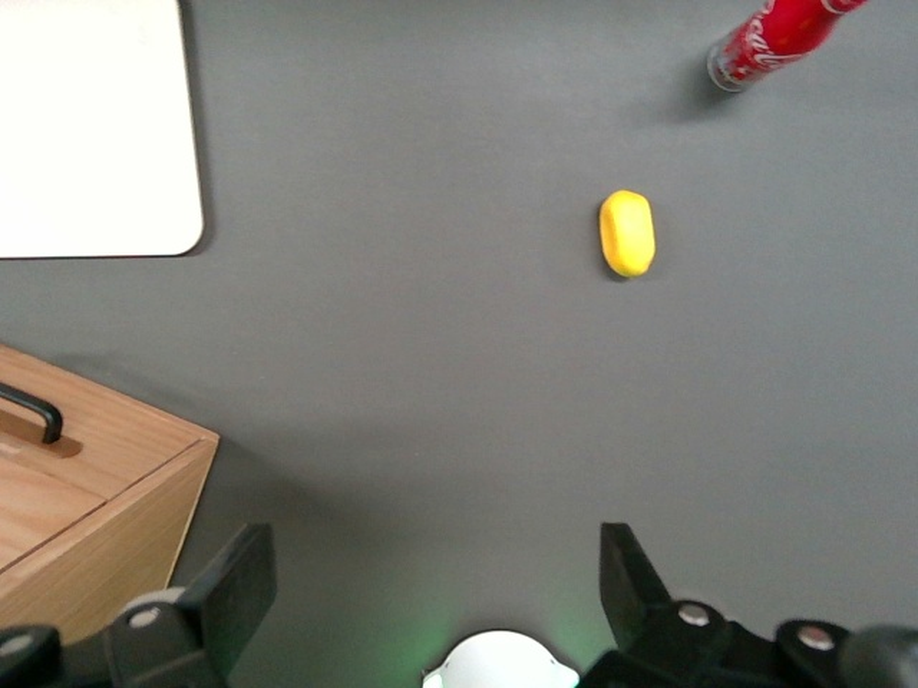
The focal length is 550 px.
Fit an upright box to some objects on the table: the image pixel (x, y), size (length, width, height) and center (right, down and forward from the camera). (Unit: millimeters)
1. yellow block: [626, 221]; [80, 46, 40]; [158, -105, 528] mm

